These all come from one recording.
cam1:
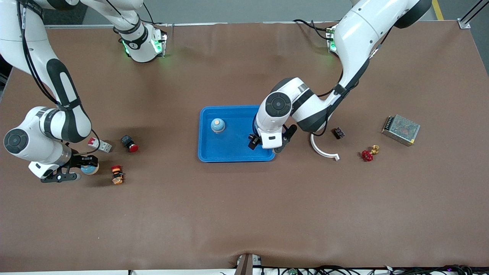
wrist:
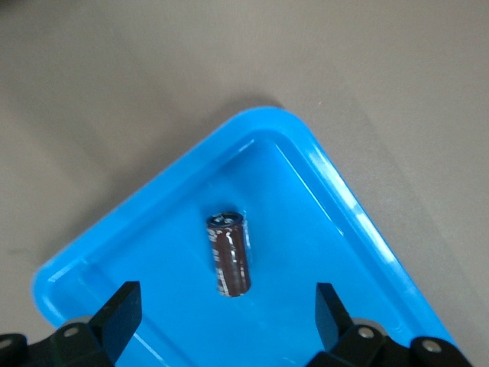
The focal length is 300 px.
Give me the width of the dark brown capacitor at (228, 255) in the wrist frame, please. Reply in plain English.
Width-wise, the dark brown capacitor at (228, 255) in the wrist frame comes in at 2.6 centimetres.

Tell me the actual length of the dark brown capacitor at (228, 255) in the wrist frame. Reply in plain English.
The longest measurement of the dark brown capacitor at (228, 255) in the wrist frame is around 6.7 centimetres.

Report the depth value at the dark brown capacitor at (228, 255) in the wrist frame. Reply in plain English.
Looking through the camera, the dark brown capacitor at (228, 255) in the wrist frame is about 22.3 centimetres away.

